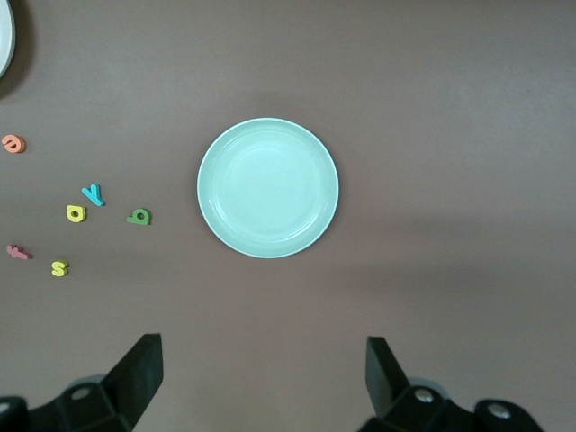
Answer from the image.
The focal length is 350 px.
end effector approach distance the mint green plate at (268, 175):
35.4 centimetres.
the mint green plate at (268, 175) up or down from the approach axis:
Up.
